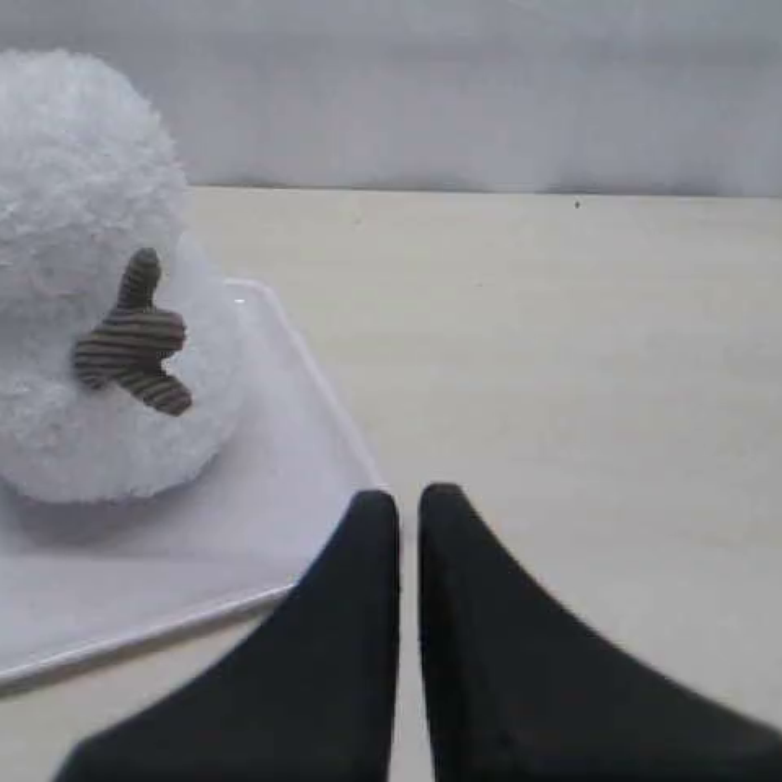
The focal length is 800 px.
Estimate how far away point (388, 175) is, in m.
0.710
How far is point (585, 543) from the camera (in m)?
0.367
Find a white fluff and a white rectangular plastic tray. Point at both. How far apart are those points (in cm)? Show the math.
White fluff: pixel (49, 175), depth ≈ 29.7 cm
White rectangular plastic tray: pixel (36, 587), depth ≈ 33.6 cm
Difference in the image plane ≈ 16.4 cm
Depth difference = 33.6 - 29.7 = 3.9 cm
Distance = √(difference in the image plane² + depth difference²) = √(16.4² + 3.9²) = 16.9 cm
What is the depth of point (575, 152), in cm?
69.1
